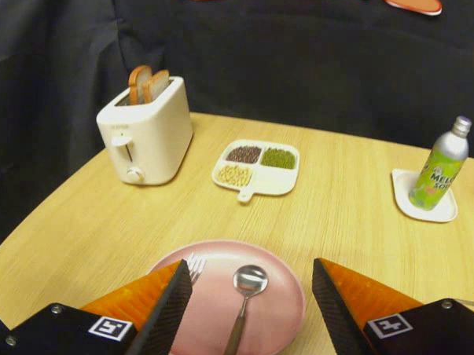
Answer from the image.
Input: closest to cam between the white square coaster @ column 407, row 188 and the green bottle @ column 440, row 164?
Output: The green bottle
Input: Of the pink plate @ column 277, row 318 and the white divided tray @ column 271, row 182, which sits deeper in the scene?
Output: The white divided tray
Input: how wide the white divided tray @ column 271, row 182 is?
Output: 166 mm
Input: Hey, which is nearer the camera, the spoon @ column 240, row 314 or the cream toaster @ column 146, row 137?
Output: The spoon
